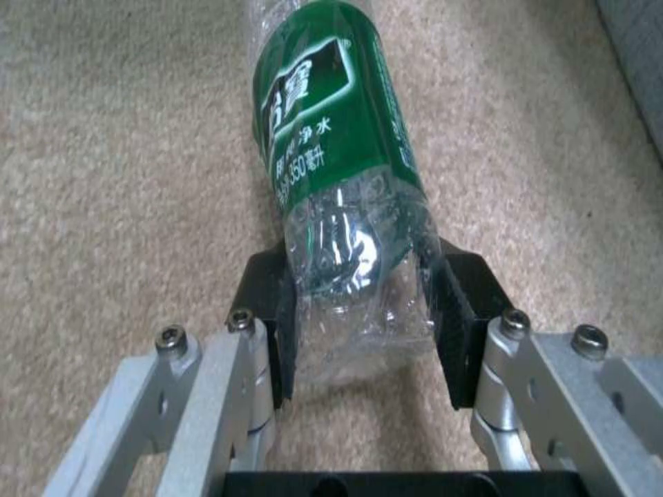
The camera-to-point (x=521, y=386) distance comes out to eight centimetres.
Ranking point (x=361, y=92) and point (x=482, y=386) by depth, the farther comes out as point (x=361, y=92).
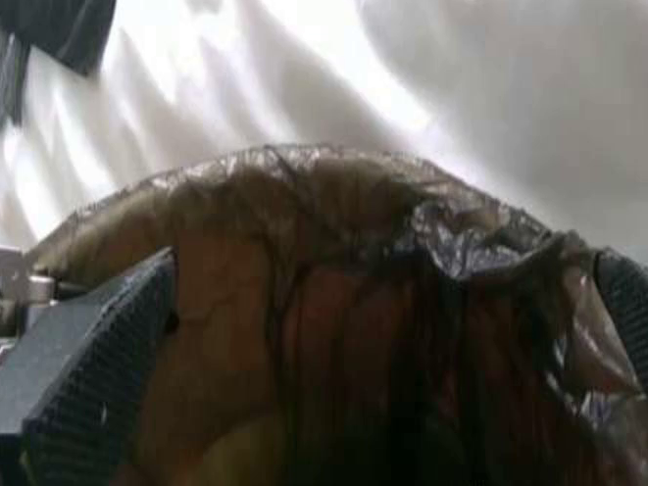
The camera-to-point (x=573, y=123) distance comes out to eighteen centimetres.
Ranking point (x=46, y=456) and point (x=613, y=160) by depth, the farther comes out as point (x=613, y=160).
